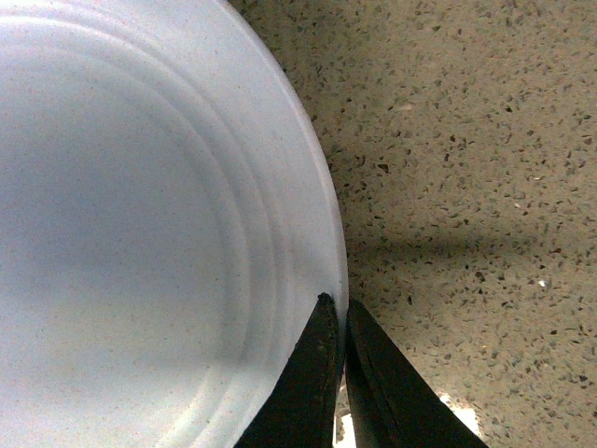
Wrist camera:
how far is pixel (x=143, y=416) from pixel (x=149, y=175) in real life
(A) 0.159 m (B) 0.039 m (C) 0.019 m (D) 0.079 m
(D)
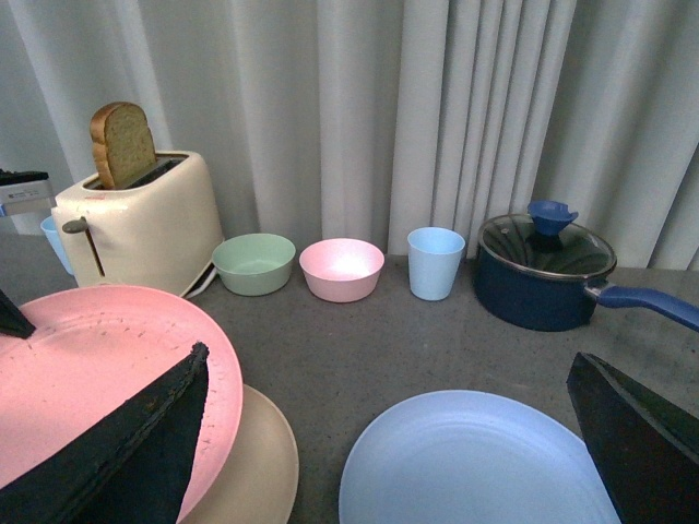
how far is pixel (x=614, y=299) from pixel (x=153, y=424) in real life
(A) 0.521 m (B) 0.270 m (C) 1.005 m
(A)
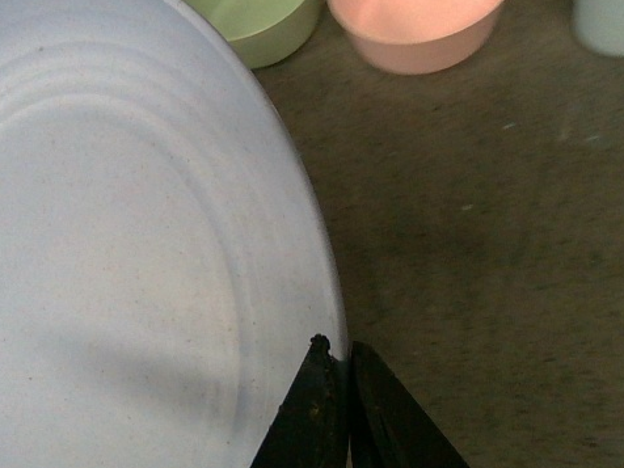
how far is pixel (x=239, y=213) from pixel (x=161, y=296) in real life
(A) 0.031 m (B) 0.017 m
(A)
